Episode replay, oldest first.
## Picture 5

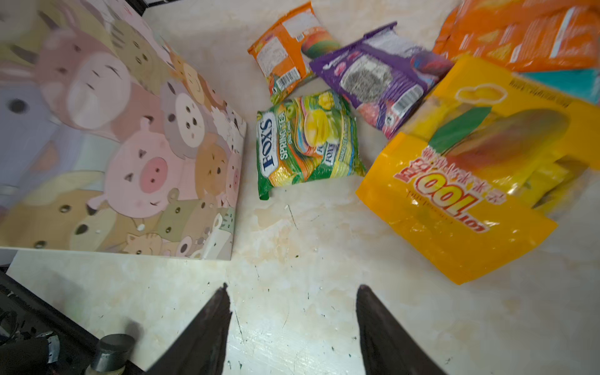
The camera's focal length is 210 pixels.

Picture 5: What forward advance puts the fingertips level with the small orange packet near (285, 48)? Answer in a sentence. The axial distance from the jaws to the small orange packet near (285, 48) is 31.9 centimeters.
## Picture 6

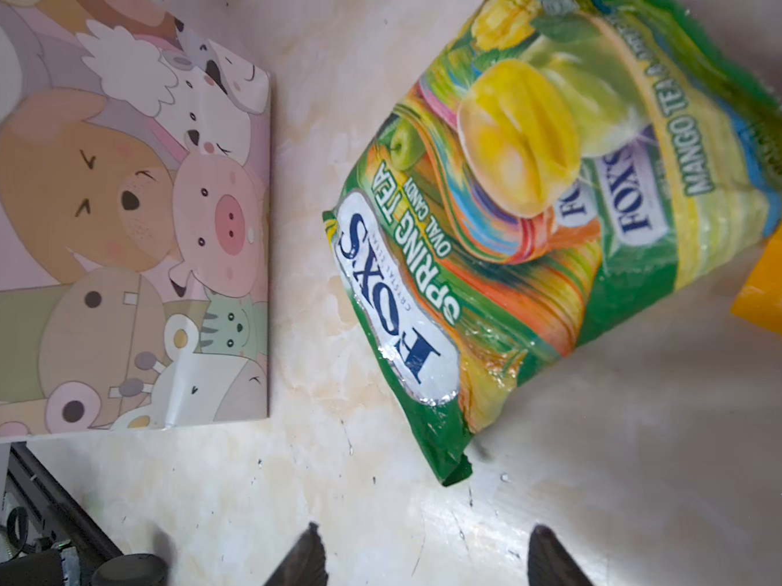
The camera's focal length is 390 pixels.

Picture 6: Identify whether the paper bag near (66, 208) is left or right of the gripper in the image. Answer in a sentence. Relative to the end effector, the paper bag near (66, 208) falls on the left.
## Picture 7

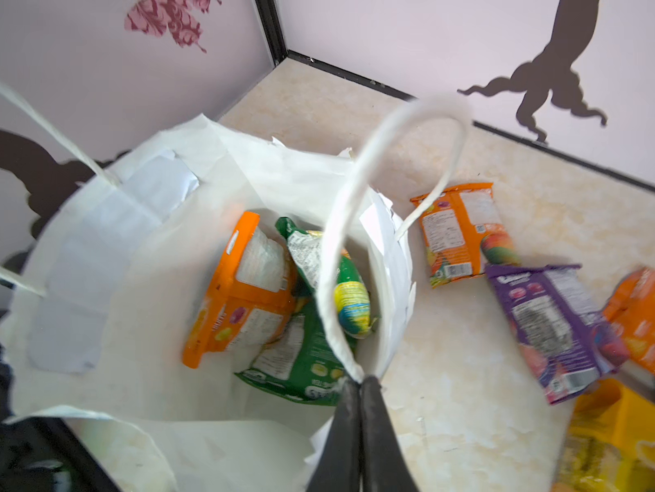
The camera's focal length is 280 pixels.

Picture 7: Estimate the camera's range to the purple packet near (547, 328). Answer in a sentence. The distance between the lens and the purple packet near (547, 328) is 32.2 centimeters.
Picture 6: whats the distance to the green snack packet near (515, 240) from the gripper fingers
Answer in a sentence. The separation between the fingertips and the green snack packet near (515, 240) measures 8.1 centimeters.
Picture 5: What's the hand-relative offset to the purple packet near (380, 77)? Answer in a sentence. Along the gripper's own axes, the purple packet near (380, 77) is offset from the fingertips by 10.8 centimeters to the right, 7.5 centimeters up and 20.8 centimeters forward.
